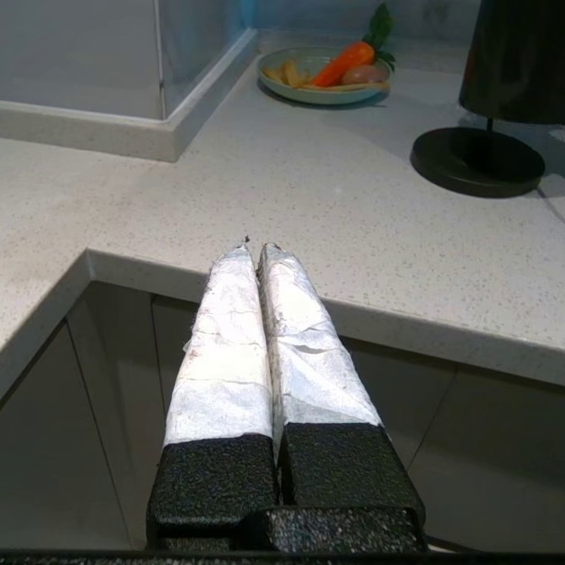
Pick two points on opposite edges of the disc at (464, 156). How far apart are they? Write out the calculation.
Real span ≈ 14.1 cm
Edge pixels: (410, 154), (543, 161)
Span in pixels = √((543 - 410)² + (161 - 154)²) = 133 px
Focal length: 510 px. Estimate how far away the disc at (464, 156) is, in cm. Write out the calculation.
Depth = focal length × real span / span in pixels = 510 × 14.1 / 133 = 54.1 cm
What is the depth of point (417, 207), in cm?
51.7
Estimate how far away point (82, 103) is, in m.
0.595
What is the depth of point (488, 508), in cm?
56.1
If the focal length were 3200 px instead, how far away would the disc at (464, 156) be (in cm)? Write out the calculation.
Depth = focal length × real span / span in pixels = 3200 × 14.1 / 133 = 339.2 cm
